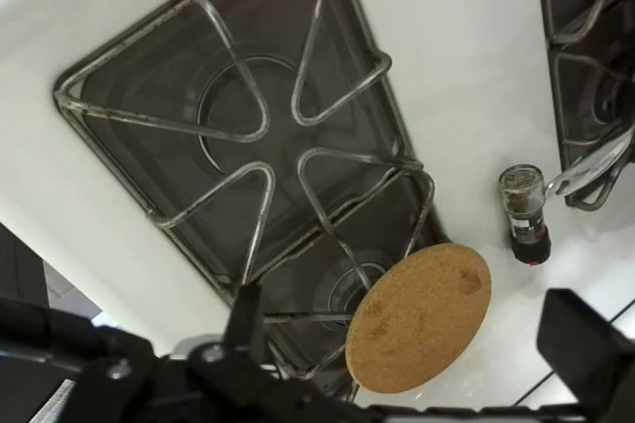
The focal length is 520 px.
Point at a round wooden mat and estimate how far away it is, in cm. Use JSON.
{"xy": [417, 321], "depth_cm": 52.3}
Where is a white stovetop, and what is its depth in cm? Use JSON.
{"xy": [485, 84], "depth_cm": 48.3}
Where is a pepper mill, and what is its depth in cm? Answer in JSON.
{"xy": [525, 211], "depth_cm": 54.1}
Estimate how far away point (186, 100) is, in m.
0.378
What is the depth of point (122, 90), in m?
0.356
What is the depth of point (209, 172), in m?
0.408
